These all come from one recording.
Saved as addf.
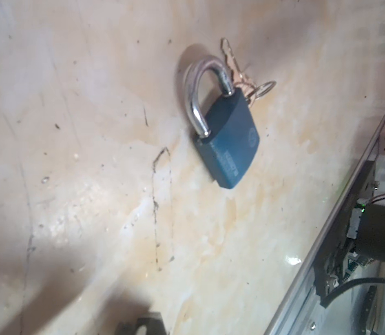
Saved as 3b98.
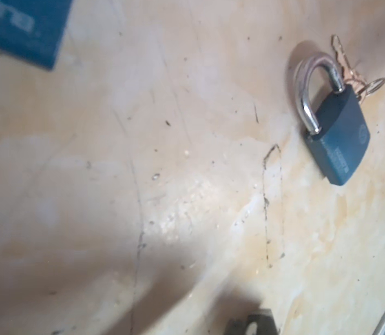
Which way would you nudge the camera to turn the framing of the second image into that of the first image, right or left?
Right
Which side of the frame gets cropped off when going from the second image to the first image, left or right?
Left
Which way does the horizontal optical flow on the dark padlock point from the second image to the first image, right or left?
Left
